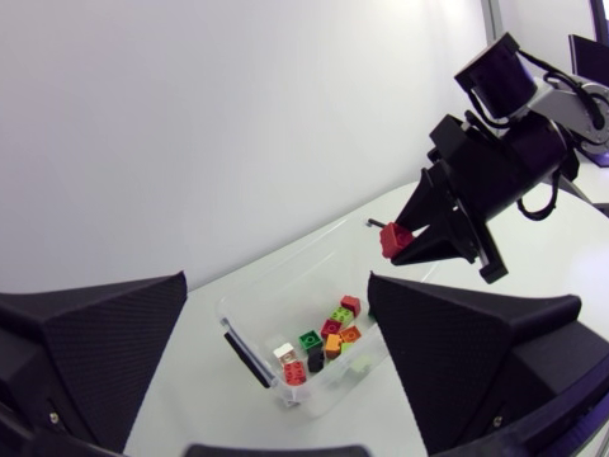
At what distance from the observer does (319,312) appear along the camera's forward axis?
50.6 centimetres

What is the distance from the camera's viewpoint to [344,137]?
2.420 ft

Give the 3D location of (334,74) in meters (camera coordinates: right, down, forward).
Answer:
(0.082, -0.381, 0.642)

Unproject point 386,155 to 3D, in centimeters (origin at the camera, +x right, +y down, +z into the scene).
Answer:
(25.8, -22.2, 85.0)

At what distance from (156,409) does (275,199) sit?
540 mm

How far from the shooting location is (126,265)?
1.826 feet

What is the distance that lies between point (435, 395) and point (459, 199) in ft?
0.686

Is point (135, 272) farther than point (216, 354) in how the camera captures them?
Yes

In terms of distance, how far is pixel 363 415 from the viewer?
36.4 cm

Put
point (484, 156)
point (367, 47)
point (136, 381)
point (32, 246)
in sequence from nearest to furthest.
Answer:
point (136, 381), point (484, 156), point (32, 246), point (367, 47)

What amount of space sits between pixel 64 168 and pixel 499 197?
2.179ft

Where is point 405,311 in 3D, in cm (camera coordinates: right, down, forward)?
(3.2, 2.6, 8.3)

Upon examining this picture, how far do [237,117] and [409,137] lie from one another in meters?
0.587

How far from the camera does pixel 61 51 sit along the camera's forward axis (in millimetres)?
305

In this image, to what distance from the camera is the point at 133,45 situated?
0.384 meters

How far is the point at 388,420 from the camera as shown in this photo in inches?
13.67

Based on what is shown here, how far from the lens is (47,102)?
0.332 meters

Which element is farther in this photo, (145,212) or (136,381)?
(145,212)

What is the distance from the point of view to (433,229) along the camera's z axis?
0.237 m

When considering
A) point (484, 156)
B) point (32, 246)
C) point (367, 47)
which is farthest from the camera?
point (367, 47)

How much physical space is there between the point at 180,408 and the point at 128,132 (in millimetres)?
521

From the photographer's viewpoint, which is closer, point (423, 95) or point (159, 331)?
point (159, 331)

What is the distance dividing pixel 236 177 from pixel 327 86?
0.317 metres
